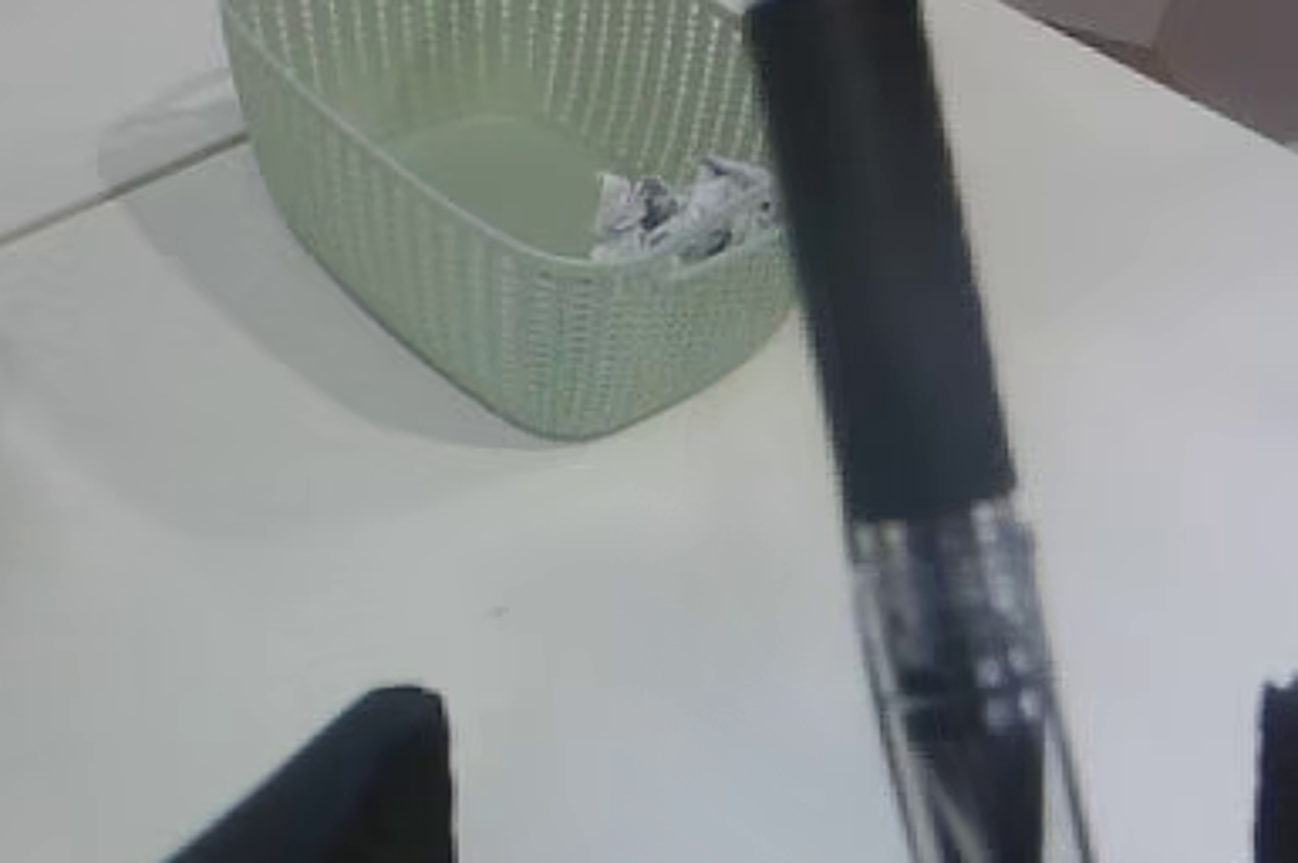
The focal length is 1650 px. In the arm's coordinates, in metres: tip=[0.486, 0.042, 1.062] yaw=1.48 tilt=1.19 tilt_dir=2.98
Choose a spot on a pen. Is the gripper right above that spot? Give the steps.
Pen: at (942, 551)
Spot straight below the gripper: (858, 800)
Offset right in the picture ≈ -0.004 m
Offset up in the picture ≈ -0.011 m (measured in the arm's xy plane; from this camera angle, the point appears above the landing spot)
Picture right, in the arm's axes = (cos(yaw), sin(yaw)) = (cos(1.48), sin(1.48)) = (0.091, 0.996)
Picture up, in the arm's axes = (-sin(yaw), cos(yaw)) = (-0.996, 0.091)
Move = offset right × picture right + offset up × picture up = -0.004 × (0.091, 0.996) + (-0.011) × (-0.996, 0.091) = (0.011, -0.005) m
Target = tip + move = (0.486, 0.042) + (0.011, -0.005) = (0.497, 0.037) m
Distance to move = √(0.011² + (-0.005)²) = 0.012 m
Lined up (within 0.02 m)? 0.012 < 0.02, so yes
